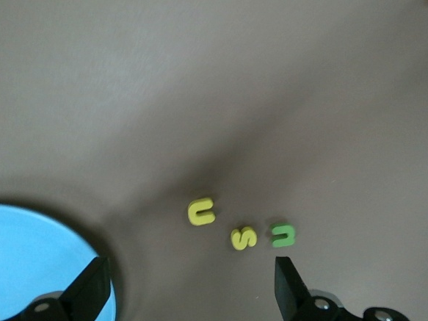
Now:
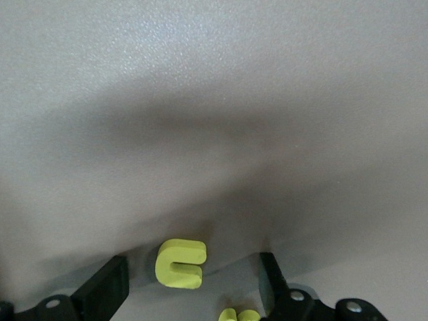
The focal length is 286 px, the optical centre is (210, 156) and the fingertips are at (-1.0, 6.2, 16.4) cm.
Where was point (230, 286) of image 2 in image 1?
[236, 215]
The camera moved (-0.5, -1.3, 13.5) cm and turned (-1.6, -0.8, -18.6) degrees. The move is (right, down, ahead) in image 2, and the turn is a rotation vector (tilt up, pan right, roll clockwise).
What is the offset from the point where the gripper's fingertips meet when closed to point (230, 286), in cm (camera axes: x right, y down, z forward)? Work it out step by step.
In image 1: (236, 215)
Lens distortion: small
With the camera's turn undone = (236, 215) rotated by (1.6, 0.8, 18.6) degrees = (221, 213)
Shift in y = 213 - 286 = -73 px
Pixels from centre = 213 - 156 = 57 px
Depth = (focal length × move down - pixels from centre × move ahead) / shift = (286 × (-1.3) - 57 × 13.5) / (-73) = (-371.8 - 769.5) / (-73) = -1141.3 / (-73) = 15.6 cm
Right of the camera = (x - centre x) × depth / focal length = (230 - 210) × 15.6 / 286 = 1.1 cm
Down from the camera = (y - centre y) × depth / focal length = (286 - 156) × 15.6 / 286 = 7.1 cm
From the fingertips = (right, down, depth) - fingertips = (1.1, 7.1, 15.6) - (-1.0, 6.2, 16.4) = (2.1, 0.9, -0.8) cm
Between the fingers? maybe
